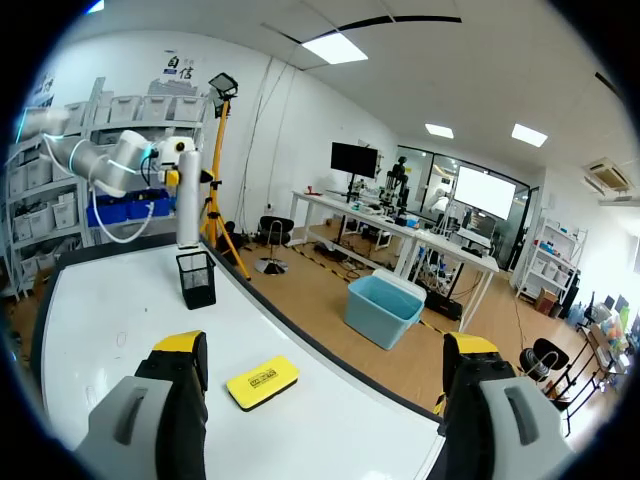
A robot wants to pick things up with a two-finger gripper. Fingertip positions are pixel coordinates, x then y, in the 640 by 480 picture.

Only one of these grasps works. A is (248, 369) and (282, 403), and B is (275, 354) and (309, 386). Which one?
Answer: A

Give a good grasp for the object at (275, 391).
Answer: [[245, 369], [279, 407]]

